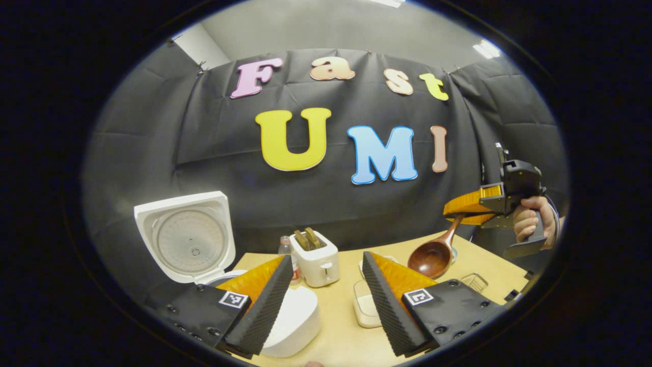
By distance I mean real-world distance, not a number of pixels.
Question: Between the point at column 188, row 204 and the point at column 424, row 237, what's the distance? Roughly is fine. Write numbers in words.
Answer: one hundred nine centimetres

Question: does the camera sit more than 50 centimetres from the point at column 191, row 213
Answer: no

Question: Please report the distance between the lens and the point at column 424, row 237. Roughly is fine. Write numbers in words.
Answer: eighty centimetres

